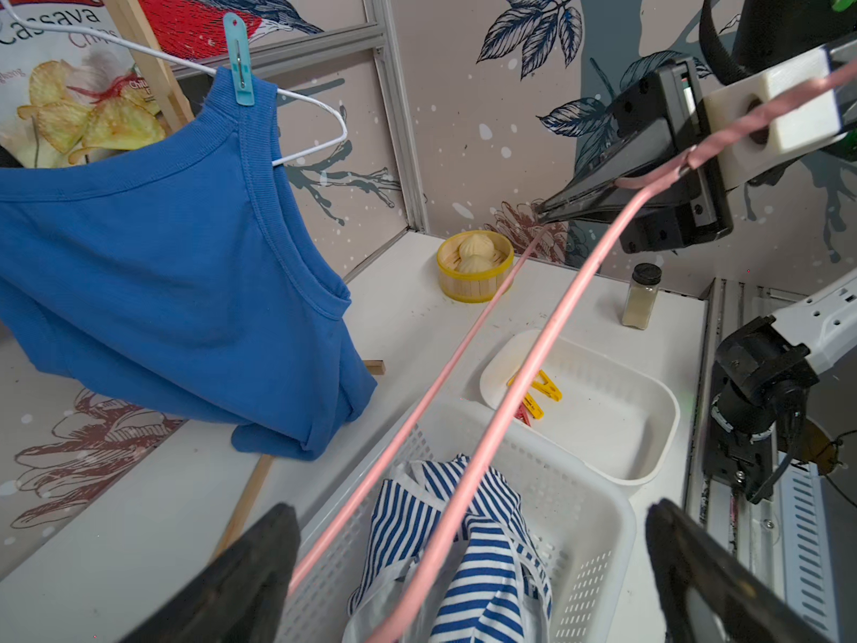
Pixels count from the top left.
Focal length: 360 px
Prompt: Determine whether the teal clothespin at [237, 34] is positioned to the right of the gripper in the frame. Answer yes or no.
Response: no

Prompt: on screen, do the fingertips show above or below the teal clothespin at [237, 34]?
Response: below

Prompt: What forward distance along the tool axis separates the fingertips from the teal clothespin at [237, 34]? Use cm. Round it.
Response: 27 cm

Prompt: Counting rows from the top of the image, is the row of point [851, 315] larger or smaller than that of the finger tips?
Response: smaller

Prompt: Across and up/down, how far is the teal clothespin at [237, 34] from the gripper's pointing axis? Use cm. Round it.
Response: left 17 cm, then up 14 cm

